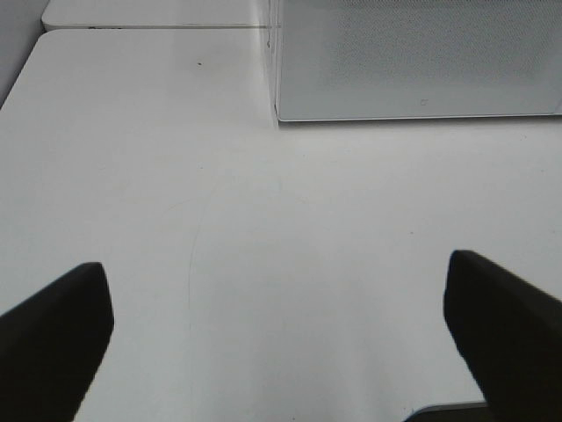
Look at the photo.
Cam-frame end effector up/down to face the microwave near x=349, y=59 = up
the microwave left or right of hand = right
